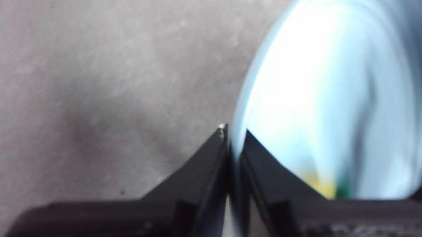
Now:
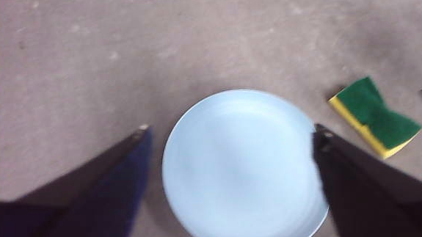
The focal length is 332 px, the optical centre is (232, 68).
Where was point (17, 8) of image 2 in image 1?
out of view
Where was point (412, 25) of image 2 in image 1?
hidden
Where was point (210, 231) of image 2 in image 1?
out of view
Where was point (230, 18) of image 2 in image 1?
[126, 9]
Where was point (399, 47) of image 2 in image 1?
hidden
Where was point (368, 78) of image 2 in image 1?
hidden
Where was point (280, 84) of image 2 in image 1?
[195, 96]
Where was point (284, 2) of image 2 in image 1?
out of view
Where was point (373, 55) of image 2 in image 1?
hidden
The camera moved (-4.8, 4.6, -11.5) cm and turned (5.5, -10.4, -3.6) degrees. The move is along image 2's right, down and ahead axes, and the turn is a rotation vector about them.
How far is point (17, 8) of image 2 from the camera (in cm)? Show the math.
Match in image 1: out of view, so can't triangulate
Depth by eye ≈ 52.6 cm
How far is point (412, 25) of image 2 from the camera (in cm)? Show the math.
Match in image 1: hidden, so can't triangulate
Depth by eye ≈ 61.3 cm
